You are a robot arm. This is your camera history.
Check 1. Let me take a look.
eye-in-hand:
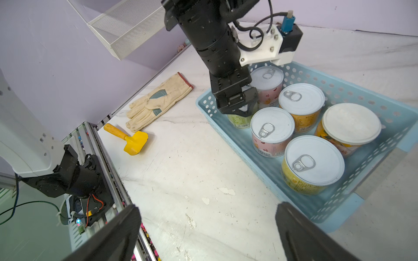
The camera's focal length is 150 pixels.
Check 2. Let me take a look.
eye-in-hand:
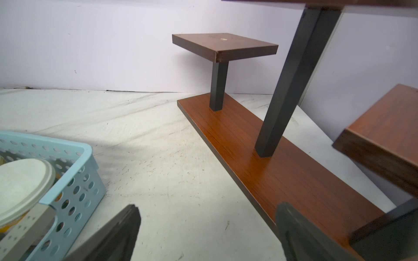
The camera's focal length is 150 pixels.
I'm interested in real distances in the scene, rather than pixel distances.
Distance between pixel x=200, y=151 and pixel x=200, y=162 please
Approx. 28 mm
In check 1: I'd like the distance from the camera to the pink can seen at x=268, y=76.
Approx. 335 mm
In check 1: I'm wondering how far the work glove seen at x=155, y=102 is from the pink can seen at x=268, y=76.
Approx. 352 mm
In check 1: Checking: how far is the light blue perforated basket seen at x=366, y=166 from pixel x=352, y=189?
Approx. 58 mm
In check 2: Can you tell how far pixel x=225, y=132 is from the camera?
Approx. 312 mm
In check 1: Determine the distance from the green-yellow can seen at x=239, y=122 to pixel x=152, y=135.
Approx. 269 mm
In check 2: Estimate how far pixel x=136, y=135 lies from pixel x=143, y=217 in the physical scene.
Approx. 164 mm
